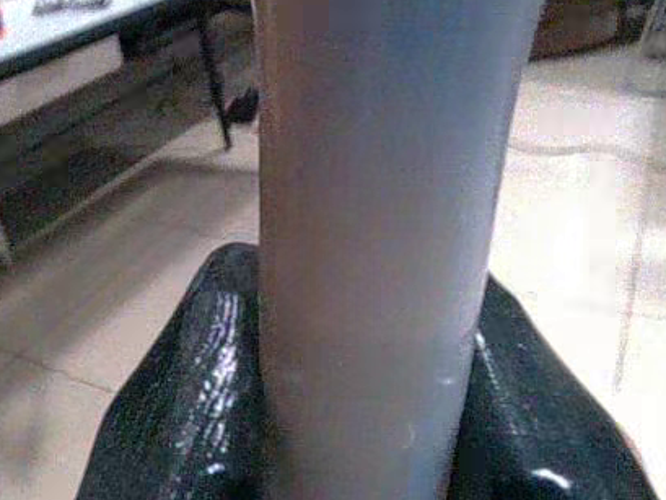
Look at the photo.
**Looking at this photo, what's the depth of the spot at (274, 499)? Answer in cm.**
7.1 centimeters

**Estimate how far from the lens the spot at (319, 491) is. Answer in cm.**
6.7 centimeters

**Distance of the spot at (303, 388) from the lens? Answer in cm.**
6.3 centimeters

**Distance of the spot at (121, 414) from camera < 12 centimeters?**
Yes

**i need the depth for the spot at (505, 377)
Answer in cm.**
6.5 centimeters

**From where this photo was taken, how far away is the spot at (232, 334)? Answer in cm.**
6.4 centimeters

**distance camera the spot at (302, 331)
Answer in cm.**
6.1 centimeters

**Could you tell me how far apart the spot at (319, 491) and the spot at (274, 499) really are? Answer in cm.**
0.6 centimeters

